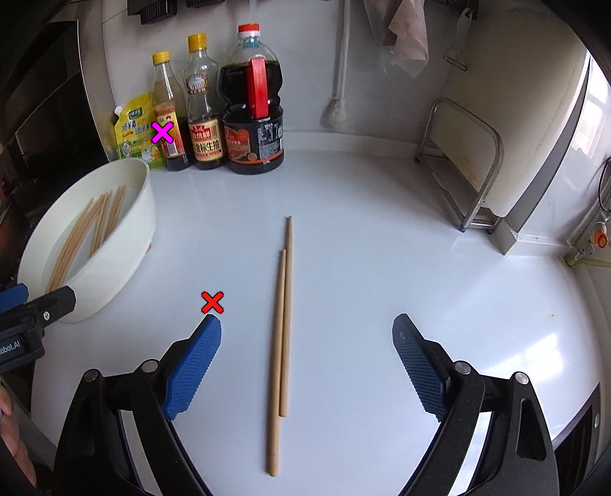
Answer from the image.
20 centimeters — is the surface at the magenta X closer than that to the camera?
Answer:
nope
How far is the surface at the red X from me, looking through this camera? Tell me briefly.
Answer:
Maybe 23.2 centimeters.
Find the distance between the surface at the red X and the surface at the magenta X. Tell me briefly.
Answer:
33.0 centimeters
